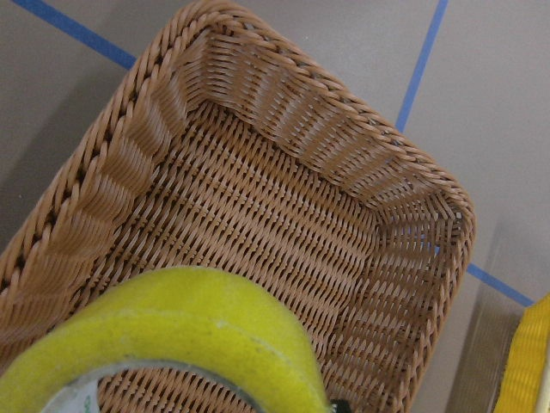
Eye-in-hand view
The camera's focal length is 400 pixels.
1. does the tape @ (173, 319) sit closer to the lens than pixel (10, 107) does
Yep
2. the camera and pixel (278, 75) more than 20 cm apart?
Yep
